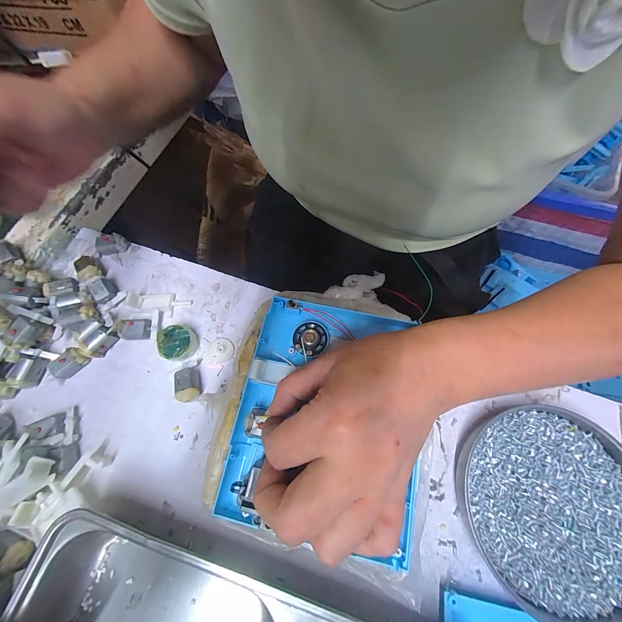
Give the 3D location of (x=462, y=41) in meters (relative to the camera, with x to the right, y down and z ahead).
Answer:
(0.077, -0.137, 0.136)

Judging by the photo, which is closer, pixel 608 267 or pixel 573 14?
pixel 573 14

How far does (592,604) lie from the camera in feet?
0.597

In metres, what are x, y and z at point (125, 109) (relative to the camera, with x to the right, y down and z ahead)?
(-0.165, -0.178, 0.237)

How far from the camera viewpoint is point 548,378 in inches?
6.77

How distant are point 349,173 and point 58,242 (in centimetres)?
32.3

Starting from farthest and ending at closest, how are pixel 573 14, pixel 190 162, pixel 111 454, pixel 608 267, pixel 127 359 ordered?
pixel 190 162, pixel 127 359, pixel 111 454, pixel 608 267, pixel 573 14

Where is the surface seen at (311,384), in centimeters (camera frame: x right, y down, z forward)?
(0.1, 4.7, 17.2)

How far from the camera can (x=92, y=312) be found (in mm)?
263

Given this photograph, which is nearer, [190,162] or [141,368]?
[141,368]

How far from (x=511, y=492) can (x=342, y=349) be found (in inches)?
7.49

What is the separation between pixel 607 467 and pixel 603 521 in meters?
0.038

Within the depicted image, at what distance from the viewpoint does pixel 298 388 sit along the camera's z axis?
0.175m

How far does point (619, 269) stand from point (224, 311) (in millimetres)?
322

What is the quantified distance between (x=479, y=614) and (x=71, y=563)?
291mm

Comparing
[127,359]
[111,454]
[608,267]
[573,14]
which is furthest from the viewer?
[127,359]

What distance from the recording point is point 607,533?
197mm

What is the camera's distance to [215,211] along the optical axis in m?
0.612

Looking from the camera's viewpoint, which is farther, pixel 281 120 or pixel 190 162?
pixel 190 162

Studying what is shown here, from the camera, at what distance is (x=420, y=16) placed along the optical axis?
134 mm

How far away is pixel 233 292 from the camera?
28.2 centimetres

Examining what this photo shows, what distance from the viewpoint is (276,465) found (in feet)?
0.467

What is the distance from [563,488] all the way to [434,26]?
1.049ft
